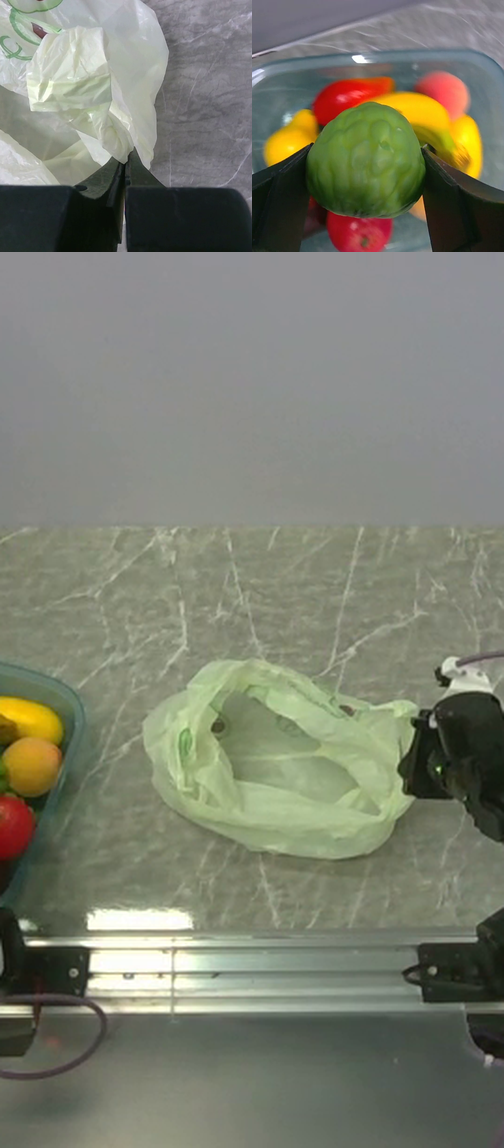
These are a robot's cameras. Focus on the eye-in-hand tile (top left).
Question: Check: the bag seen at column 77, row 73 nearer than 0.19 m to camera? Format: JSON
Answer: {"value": true}

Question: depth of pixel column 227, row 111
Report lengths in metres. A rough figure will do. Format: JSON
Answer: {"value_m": 0.22}

